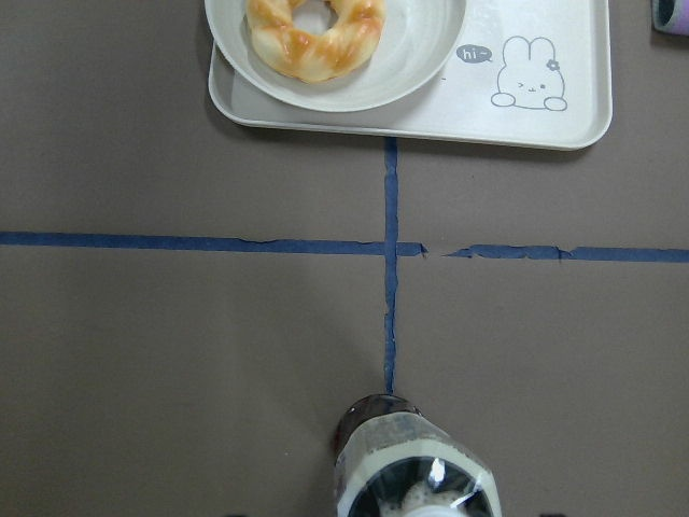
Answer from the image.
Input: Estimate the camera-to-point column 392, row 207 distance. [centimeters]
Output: Approximately 37.6 cm
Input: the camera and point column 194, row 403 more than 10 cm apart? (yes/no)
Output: Yes
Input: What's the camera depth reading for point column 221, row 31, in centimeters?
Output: Approximately 37.2 cm
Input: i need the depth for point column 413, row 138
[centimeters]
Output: Approximately 38.7 cm
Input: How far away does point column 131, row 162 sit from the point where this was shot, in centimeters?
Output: Approximately 37.9 cm
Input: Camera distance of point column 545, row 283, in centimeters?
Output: Approximately 36.8 cm
